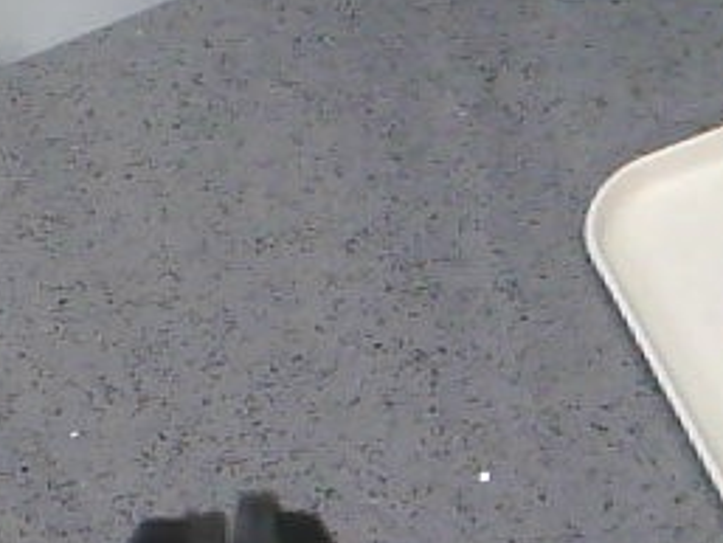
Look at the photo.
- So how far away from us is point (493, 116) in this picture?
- It's roughly 0.566 m from the lens.
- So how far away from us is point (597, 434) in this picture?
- It's roughly 0.472 m from the lens.
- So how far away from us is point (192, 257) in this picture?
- It's roughly 0.560 m from the lens.
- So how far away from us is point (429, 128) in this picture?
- It's roughly 0.570 m from the lens.
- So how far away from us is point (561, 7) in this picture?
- It's roughly 0.593 m from the lens.
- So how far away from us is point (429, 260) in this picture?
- It's roughly 0.531 m from the lens.
